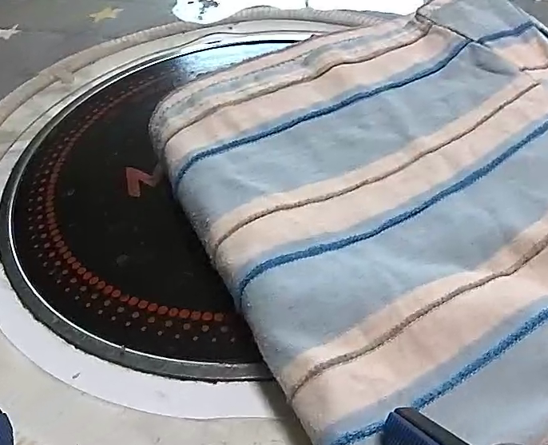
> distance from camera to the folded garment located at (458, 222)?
20.6 cm
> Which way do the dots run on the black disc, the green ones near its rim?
The dots near the black disc's rim are red, not green, and they follow its curve.
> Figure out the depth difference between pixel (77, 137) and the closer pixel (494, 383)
13.9 cm
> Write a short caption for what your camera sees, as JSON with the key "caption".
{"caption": "A striped cloth lying partly over a round black disc"}
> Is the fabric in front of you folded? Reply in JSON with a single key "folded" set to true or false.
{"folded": true}
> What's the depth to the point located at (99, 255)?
23.7 cm
